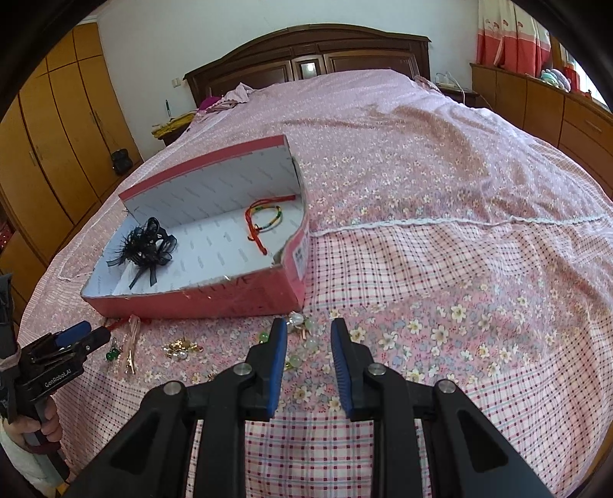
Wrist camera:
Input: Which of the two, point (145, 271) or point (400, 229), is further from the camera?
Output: Point (145, 271).
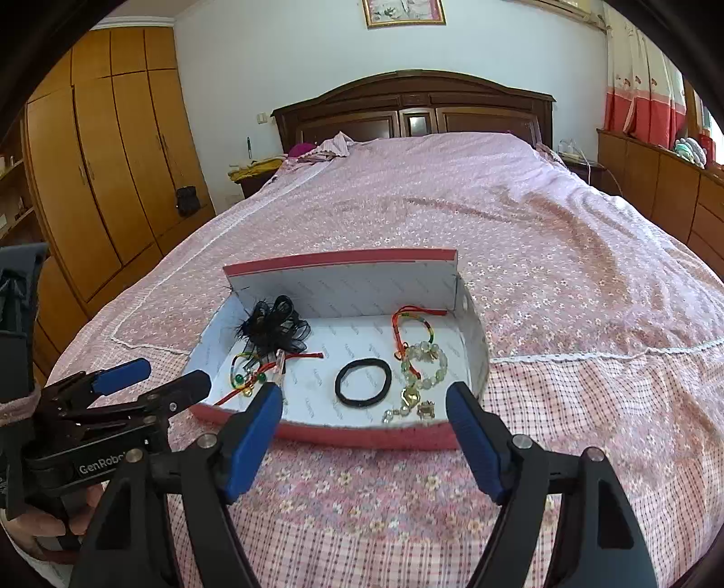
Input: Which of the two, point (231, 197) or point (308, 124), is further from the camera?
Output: Point (231, 197).
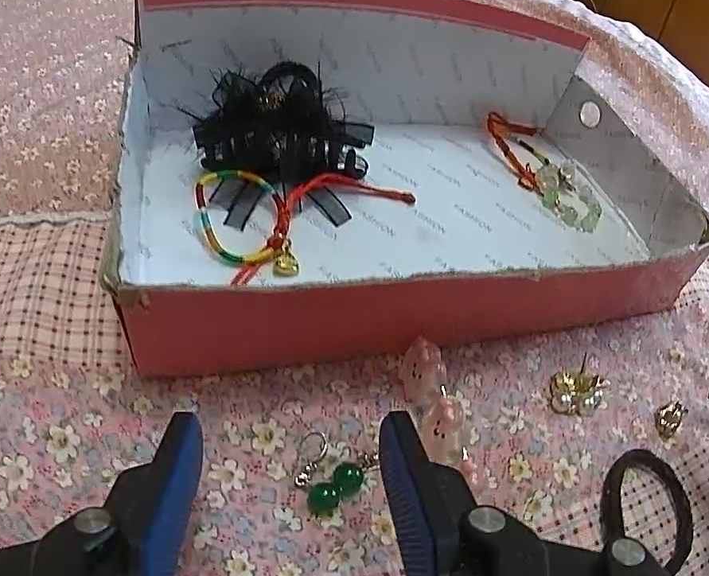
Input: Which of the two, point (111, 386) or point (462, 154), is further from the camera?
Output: Point (462, 154).
